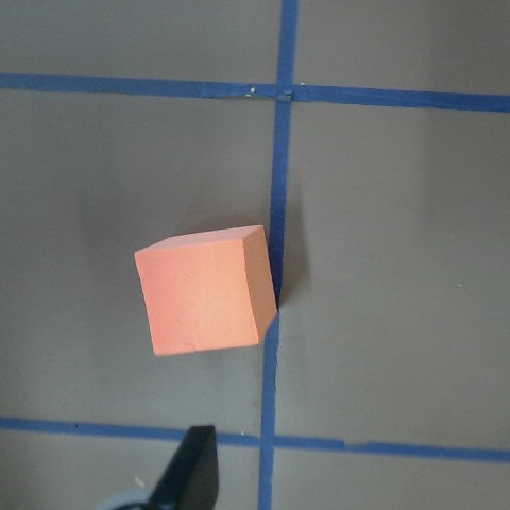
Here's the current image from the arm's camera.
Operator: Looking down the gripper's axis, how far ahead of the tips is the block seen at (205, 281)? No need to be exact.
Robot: Approx. 11 cm.
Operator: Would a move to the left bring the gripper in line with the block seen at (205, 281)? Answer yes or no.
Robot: Yes
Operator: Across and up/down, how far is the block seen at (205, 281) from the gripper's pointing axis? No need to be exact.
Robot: Left by 8 cm; up by 3 cm.
